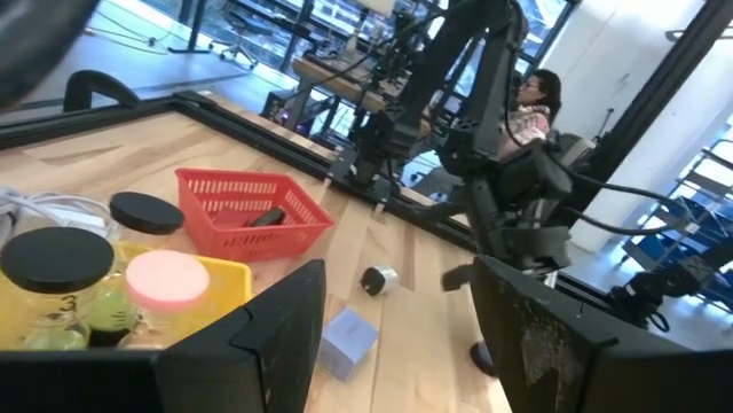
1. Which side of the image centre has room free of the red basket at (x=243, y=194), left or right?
right
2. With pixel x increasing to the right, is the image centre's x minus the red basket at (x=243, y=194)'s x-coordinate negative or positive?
positive
